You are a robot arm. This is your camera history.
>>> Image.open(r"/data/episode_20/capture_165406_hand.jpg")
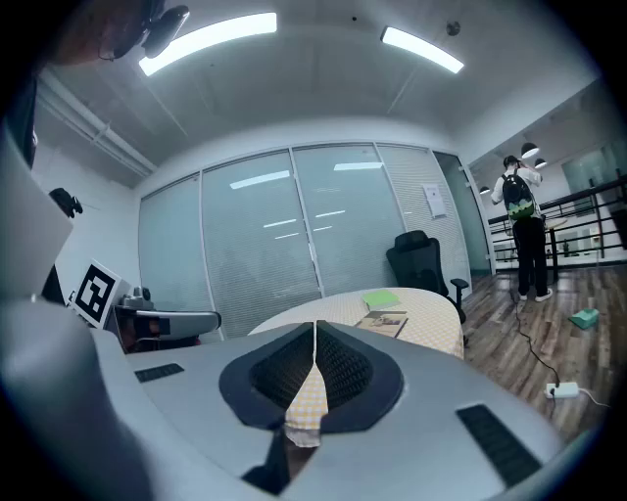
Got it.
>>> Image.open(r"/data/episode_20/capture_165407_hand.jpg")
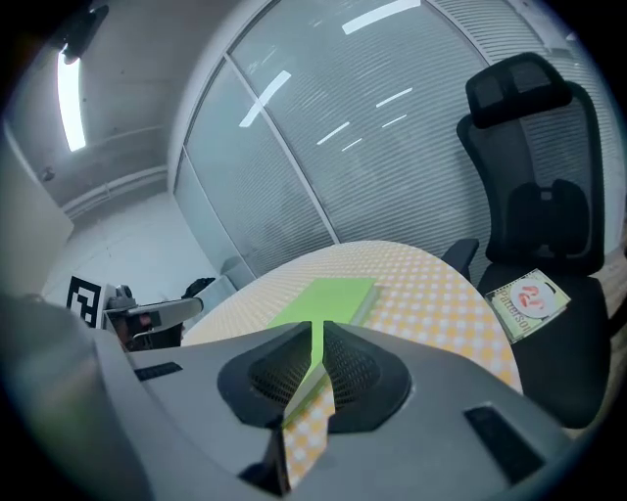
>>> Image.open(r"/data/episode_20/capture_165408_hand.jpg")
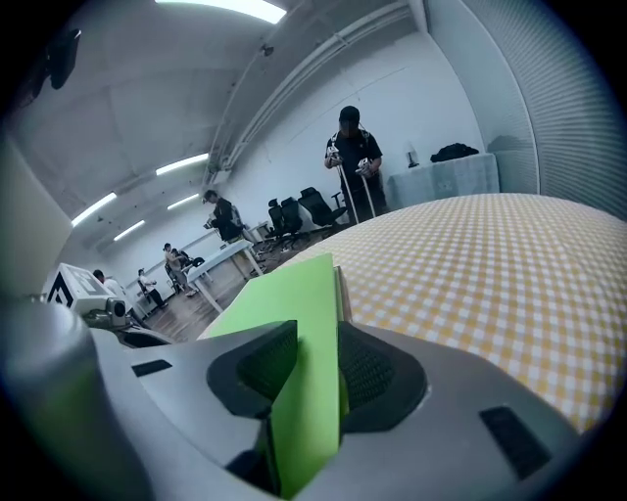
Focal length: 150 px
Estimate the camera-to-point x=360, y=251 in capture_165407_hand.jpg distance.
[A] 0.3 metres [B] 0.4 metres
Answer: B
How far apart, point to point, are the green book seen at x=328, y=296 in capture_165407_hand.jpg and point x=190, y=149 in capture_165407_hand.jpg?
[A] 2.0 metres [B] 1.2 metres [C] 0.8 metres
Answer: A
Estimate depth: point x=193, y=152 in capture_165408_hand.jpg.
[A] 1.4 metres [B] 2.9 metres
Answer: B
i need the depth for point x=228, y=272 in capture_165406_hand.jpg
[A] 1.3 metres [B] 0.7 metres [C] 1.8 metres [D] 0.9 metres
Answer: A
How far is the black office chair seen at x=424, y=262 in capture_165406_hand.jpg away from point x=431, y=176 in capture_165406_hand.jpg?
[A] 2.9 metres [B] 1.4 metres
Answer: B
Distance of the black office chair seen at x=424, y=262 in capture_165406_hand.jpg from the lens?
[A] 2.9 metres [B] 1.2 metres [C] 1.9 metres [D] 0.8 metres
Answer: B
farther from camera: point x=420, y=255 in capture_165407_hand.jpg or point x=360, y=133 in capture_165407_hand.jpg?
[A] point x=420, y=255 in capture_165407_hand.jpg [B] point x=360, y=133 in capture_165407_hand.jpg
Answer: B
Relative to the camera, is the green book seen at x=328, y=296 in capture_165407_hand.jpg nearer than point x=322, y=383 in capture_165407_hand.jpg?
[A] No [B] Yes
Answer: A
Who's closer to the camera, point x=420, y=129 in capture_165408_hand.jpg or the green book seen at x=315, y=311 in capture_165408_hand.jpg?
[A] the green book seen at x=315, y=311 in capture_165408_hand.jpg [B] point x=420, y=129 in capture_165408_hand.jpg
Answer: A
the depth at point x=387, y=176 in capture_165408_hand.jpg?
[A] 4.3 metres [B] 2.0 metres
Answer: B
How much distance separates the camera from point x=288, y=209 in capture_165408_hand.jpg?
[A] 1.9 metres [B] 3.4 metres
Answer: B
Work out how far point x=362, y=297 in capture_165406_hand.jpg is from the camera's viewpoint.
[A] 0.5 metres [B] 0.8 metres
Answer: B
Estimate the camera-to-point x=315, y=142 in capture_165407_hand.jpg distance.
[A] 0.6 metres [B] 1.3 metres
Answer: A
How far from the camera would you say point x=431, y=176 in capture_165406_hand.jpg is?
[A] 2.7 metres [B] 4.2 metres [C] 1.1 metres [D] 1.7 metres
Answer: D
